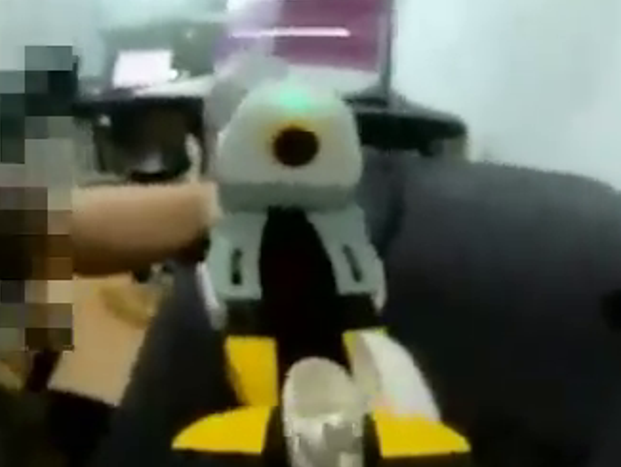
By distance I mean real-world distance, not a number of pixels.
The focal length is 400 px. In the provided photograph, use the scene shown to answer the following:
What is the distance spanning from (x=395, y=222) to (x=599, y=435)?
0.28m

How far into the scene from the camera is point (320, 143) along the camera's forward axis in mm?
198

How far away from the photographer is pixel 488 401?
174 millimetres

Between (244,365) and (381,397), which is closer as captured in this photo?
(381,397)

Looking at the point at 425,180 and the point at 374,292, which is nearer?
the point at 374,292

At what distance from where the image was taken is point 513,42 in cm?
94.0

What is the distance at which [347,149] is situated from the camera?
0.670 ft

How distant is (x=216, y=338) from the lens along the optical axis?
217 mm

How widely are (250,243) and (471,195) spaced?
373mm

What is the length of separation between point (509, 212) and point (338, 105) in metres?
0.33

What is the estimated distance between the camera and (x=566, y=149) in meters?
0.78

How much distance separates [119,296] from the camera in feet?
4.59

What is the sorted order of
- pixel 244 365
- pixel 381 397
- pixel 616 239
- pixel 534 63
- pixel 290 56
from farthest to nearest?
pixel 534 63, pixel 290 56, pixel 616 239, pixel 244 365, pixel 381 397

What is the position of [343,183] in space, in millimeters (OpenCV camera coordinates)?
(18, -27, 217)

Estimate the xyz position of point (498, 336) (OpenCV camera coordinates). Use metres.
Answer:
(0.114, 0.064, 0.223)

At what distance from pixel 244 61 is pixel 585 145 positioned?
0.80 meters

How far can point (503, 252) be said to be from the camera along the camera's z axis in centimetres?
33.6
